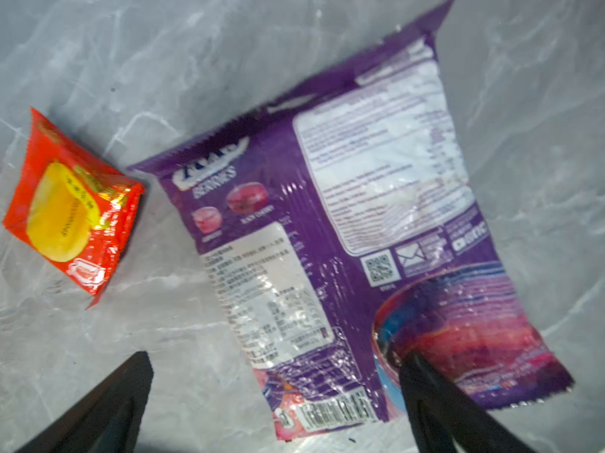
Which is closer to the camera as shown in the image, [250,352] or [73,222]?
[250,352]

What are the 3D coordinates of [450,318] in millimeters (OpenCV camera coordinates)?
(57, 33, 108)

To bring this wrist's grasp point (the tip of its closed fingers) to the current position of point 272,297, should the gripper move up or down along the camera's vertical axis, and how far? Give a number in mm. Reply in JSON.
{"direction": "up", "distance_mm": 19}

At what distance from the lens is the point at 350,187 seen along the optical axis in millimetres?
99

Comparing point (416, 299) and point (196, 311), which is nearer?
point (416, 299)

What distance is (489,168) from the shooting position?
129 millimetres

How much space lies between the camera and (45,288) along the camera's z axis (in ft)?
0.568

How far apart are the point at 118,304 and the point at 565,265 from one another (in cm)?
24.9

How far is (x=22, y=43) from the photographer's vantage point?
167 mm

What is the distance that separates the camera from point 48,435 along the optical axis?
0.055 m

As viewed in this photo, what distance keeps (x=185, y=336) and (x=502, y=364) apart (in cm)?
16.1

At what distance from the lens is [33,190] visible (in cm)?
15.5

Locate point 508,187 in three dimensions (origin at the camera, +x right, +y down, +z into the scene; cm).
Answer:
(9.4, -1.7, 12.9)

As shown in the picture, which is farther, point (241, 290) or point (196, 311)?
point (196, 311)

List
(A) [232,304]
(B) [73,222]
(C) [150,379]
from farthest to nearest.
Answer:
(B) [73,222] → (A) [232,304] → (C) [150,379]

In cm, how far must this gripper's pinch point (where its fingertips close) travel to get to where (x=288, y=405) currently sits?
4.6

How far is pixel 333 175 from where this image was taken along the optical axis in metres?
0.098

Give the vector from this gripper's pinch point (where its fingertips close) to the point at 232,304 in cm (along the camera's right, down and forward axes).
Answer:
(-2.3, -1.4, 2.2)

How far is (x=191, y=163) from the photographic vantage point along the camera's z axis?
113 millimetres

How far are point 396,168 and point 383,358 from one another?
0.074m

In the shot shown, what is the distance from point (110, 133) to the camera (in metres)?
0.159

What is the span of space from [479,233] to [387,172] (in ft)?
0.140

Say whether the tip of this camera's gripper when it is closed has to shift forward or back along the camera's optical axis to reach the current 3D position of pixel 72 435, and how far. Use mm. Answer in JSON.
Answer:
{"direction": "back", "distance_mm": 39}

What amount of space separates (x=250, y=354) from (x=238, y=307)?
2.4 centimetres

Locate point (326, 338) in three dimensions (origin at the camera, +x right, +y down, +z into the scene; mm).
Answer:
(10, 46, 114)

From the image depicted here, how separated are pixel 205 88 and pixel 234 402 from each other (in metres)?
0.180

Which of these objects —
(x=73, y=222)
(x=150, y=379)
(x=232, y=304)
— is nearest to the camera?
(x=150, y=379)
